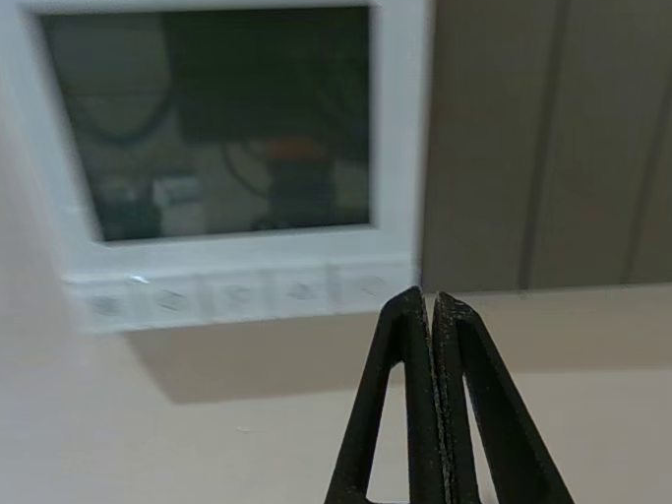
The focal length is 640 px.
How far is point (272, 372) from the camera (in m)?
0.206
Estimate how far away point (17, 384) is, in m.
0.195
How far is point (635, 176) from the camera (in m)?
0.159
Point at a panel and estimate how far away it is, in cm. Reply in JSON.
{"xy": [209, 264], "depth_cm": 15.8}
